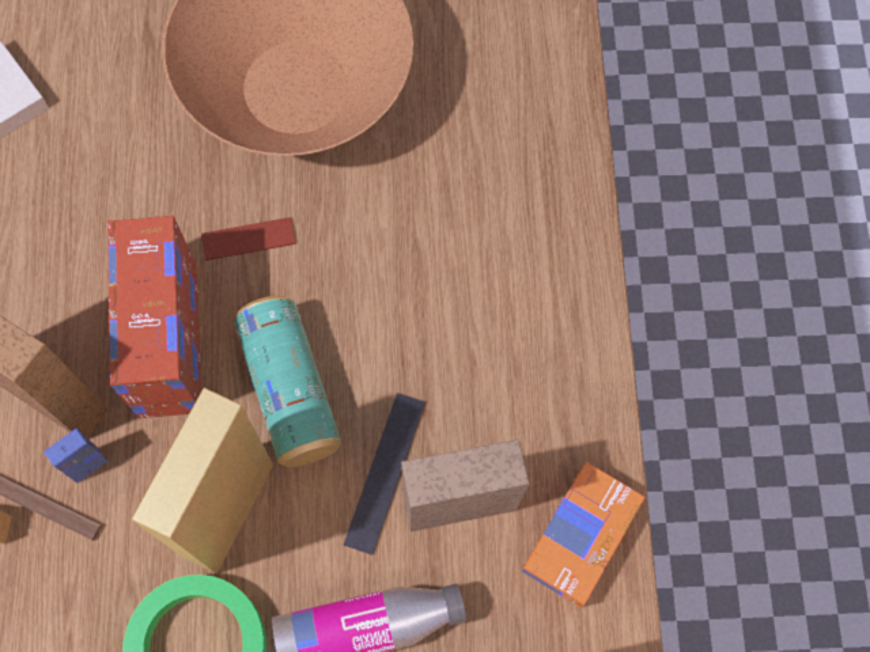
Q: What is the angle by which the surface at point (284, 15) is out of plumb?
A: 41 degrees
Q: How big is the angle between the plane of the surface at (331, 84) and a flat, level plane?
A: 0 degrees
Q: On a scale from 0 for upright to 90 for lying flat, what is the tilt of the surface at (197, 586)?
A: 90 degrees
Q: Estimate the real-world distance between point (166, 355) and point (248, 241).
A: 175 millimeters
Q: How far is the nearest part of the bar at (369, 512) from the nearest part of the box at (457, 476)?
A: 6 millimeters
